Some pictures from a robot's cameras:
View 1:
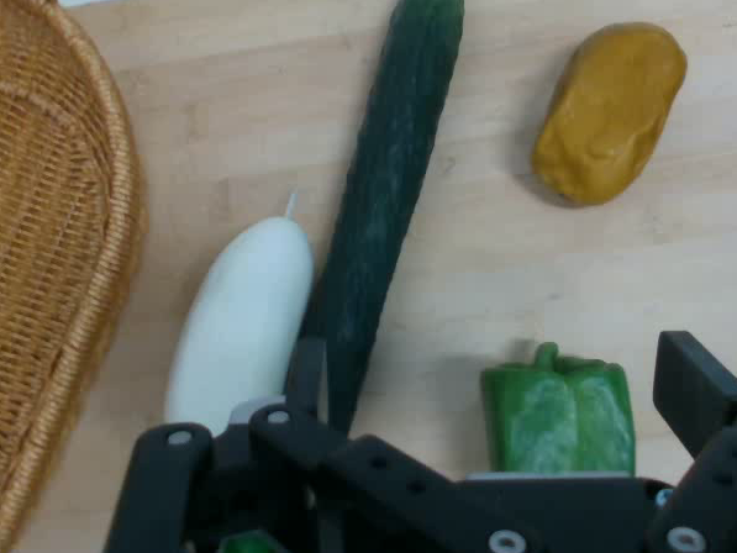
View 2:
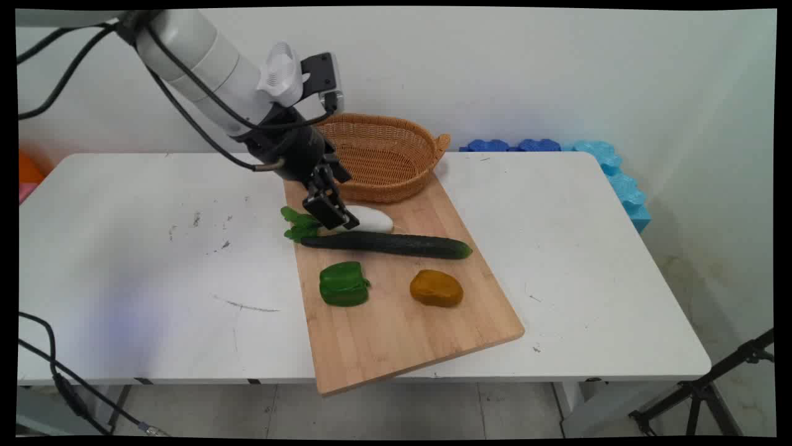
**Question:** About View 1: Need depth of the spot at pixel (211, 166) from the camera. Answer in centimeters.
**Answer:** 40.2

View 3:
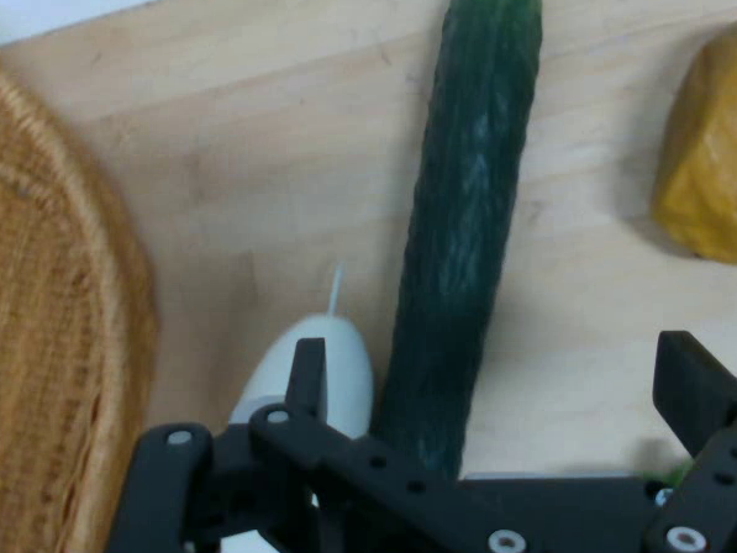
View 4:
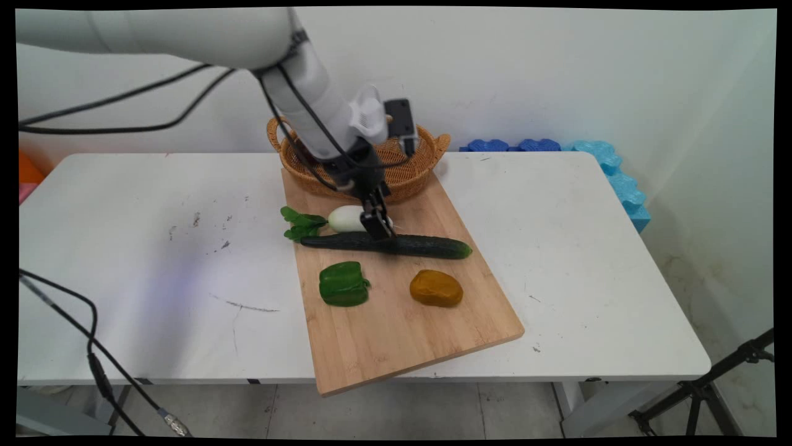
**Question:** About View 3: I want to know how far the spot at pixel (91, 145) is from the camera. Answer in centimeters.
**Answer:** 32.0

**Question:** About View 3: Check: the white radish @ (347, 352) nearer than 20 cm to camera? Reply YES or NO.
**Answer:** NO

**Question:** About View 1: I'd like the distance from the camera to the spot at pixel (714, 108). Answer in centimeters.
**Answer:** 38.2

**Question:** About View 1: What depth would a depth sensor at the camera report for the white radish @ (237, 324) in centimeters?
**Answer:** 33.0

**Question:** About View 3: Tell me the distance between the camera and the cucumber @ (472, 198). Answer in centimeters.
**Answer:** 25.7

